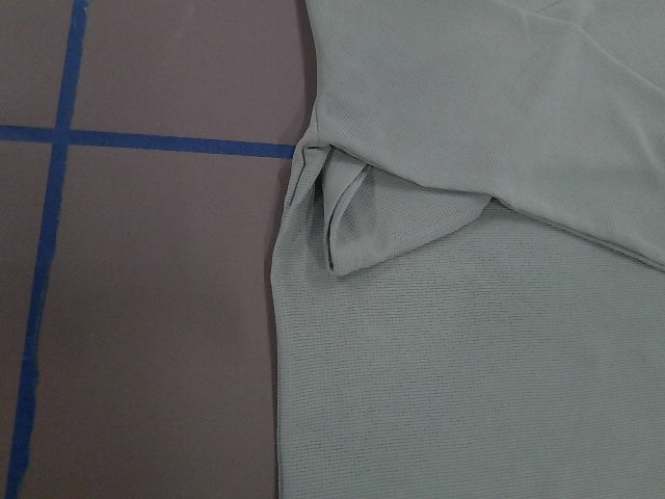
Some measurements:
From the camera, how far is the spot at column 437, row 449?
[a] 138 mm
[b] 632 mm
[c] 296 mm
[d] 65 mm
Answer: [c]
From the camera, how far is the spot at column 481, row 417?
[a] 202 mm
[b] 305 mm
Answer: [b]
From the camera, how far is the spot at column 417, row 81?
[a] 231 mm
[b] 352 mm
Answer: [b]
